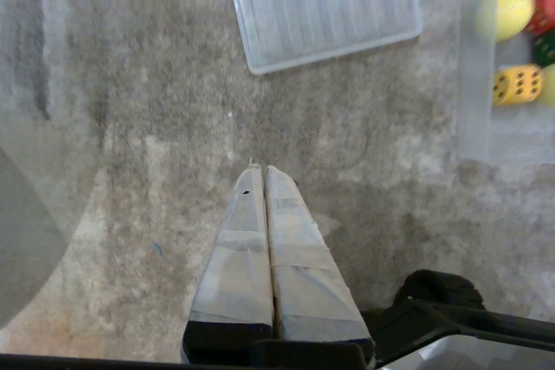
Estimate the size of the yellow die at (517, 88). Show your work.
Physical size ≈ 5.3 cm
Endpoints: (515, 66), (519, 103)
Apparent size = √((519 − 515)² + (103 − 66)²) = 37 px
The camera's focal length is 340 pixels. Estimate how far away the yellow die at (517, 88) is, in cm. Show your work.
Distance from the camera = focal length × physical size / apparent size = 340 × 5.3 / 37 = 48.7 cm
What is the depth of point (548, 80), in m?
0.490
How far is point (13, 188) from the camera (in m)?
0.565
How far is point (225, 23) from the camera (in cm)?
52.7
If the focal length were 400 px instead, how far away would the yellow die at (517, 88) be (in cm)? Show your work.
Distance from the camera = focal length × physical size / apparent size = 400 × 5.3 / 37 = 57.3 cm
